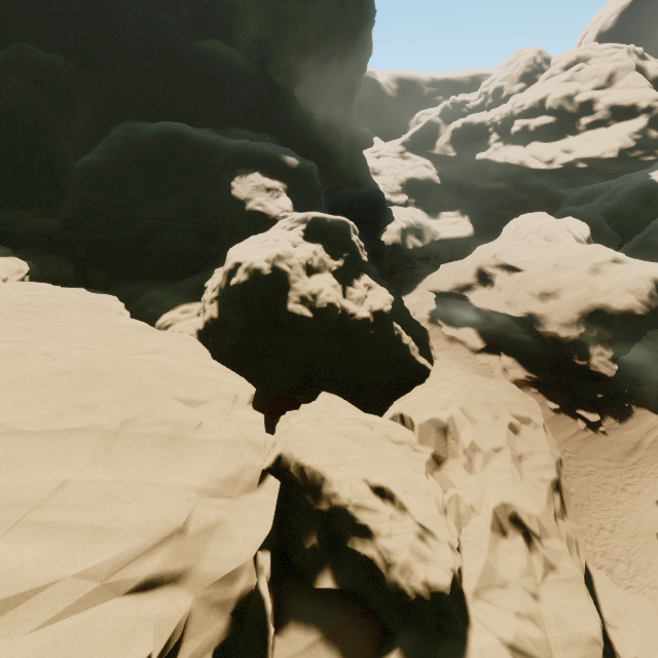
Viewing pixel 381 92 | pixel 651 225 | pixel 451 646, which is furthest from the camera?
pixel 381 92

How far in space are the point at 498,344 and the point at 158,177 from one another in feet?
86.1

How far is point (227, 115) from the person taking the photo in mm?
29203

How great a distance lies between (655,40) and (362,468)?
103m

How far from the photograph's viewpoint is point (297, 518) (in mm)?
8750

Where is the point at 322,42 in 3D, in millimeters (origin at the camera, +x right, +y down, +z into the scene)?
(-624, -26721, 30703)

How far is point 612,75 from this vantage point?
37750mm

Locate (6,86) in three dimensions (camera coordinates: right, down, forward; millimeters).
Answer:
(-18063, -13569, 18438)

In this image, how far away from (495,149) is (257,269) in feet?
157

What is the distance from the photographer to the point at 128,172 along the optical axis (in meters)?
20.5

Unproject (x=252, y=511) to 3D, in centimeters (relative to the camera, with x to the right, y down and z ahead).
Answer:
(-164, 390, 702)

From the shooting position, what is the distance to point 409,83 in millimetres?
74688

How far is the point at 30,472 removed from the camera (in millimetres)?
5902

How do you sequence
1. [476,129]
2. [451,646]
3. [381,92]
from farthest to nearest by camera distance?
[381,92]
[476,129]
[451,646]

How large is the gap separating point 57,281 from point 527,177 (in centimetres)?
4968

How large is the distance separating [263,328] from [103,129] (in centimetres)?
2191

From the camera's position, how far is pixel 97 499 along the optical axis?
5.90 m

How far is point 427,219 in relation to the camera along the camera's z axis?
44.9 meters

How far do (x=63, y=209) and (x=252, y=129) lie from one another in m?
17.2

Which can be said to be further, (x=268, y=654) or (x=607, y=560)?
(x=607, y=560)

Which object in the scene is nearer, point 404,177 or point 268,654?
point 268,654

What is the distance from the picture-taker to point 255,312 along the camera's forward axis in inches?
521

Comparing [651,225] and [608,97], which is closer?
[608,97]
